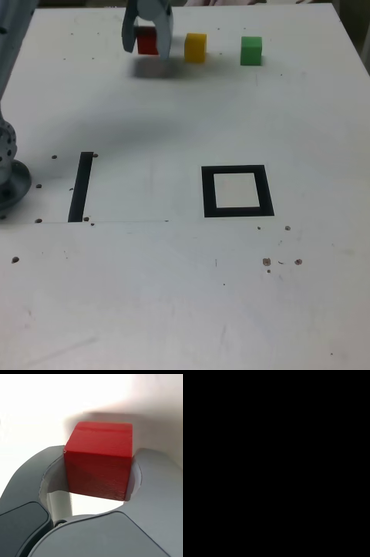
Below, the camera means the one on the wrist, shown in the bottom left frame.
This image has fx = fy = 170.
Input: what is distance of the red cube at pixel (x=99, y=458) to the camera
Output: 0.099 metres
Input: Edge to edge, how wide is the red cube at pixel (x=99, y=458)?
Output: 0.039 metres
